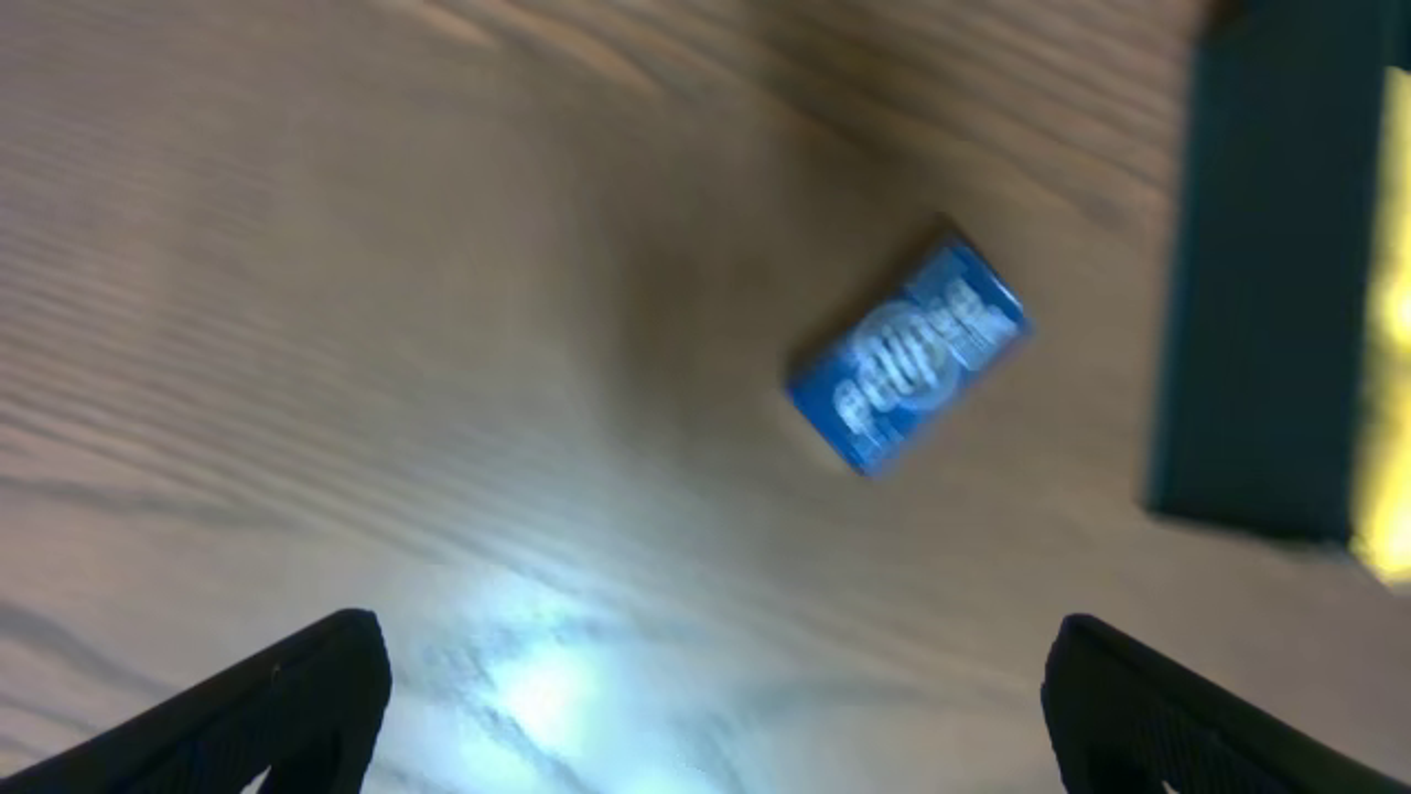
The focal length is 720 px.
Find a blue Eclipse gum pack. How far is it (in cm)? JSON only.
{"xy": [929, 340], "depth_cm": 23.5}
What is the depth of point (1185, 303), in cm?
25.9
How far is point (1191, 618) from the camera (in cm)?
26.2
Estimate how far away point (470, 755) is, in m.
0.244
